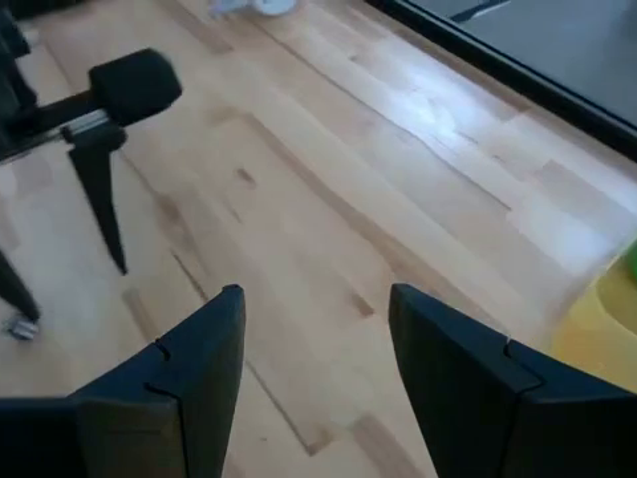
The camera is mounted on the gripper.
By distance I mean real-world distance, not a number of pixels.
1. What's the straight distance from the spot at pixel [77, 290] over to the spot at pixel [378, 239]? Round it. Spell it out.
twenty-one centimetres
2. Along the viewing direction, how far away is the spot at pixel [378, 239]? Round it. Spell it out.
thirty-two centimetres
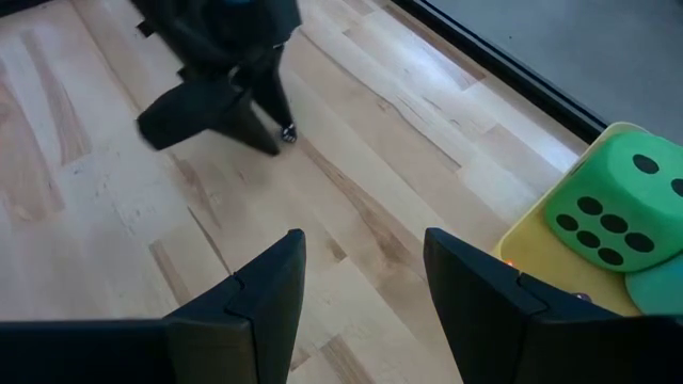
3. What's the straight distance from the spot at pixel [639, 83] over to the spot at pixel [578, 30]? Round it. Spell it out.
forty-one centimetres
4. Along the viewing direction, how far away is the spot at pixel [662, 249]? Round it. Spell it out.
twenty-three centimetres
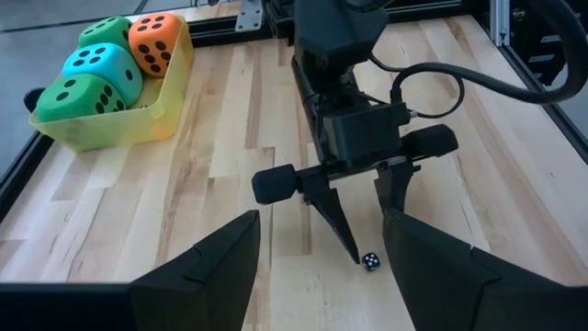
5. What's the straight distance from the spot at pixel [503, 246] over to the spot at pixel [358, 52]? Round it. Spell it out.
twenty-four centimetres
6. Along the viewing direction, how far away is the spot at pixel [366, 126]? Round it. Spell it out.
twenty-one centimetres
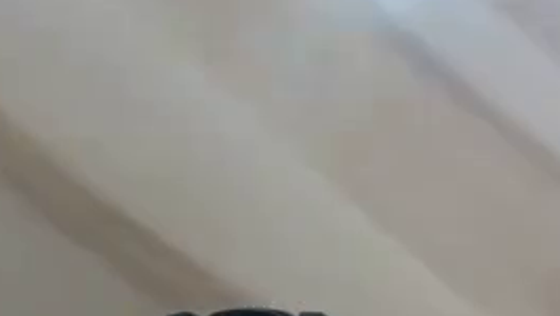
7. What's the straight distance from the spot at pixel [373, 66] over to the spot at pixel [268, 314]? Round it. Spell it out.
eleven centimetres
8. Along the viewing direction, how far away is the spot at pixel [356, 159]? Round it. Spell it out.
nineteen centimetres
